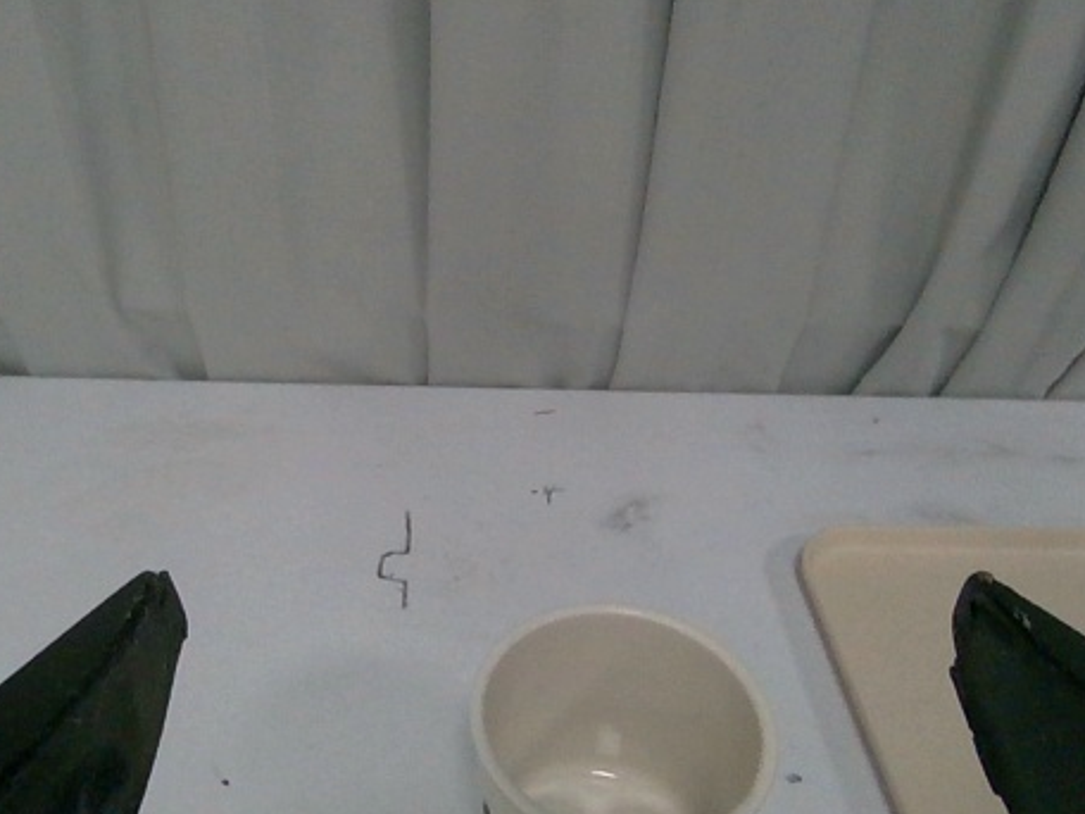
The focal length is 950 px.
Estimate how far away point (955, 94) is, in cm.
49.8
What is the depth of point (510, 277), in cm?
55.9
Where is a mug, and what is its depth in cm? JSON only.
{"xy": [617, 779], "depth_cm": 37.8}
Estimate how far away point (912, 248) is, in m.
0.554
